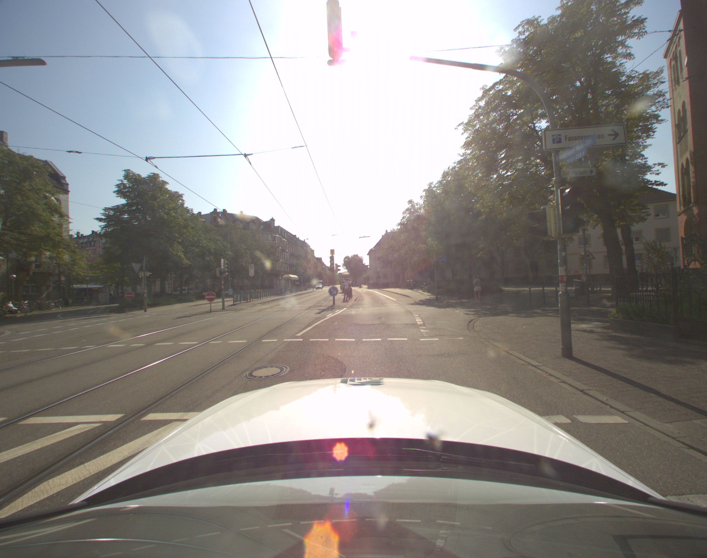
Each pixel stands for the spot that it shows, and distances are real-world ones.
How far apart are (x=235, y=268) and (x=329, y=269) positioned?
103ft

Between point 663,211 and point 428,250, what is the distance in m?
34.7

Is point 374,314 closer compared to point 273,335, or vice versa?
point 273,335

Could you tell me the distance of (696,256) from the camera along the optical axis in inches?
280

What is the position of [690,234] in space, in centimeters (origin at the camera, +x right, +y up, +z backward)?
(1086, 140, -865)

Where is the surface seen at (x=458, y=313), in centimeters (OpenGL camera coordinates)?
(441, -156, -1163)

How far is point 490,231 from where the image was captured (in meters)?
21.5

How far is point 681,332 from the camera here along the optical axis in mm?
5085

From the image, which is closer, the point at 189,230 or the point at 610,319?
the point at 610,319

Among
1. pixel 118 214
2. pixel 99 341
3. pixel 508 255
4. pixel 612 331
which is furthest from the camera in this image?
pixel 508 255

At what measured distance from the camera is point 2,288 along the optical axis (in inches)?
1116

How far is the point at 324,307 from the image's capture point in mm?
16587

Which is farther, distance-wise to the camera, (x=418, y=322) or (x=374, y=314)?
(x=374, y=314)

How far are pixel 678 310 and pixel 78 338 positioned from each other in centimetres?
1719

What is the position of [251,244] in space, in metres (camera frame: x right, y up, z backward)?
(-19.32, 5.85, -47.80)

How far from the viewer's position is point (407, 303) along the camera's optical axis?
18.4m

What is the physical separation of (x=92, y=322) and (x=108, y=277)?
110 feet

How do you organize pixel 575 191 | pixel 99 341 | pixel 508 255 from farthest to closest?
pixel 508 255, pixel 99 341, pixel 575 191

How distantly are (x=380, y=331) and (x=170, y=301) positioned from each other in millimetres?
26839

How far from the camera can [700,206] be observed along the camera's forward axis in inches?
355

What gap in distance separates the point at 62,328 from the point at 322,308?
12.4 metres

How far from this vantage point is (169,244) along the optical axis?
2586 cm

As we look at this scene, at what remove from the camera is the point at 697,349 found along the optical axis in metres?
4.56
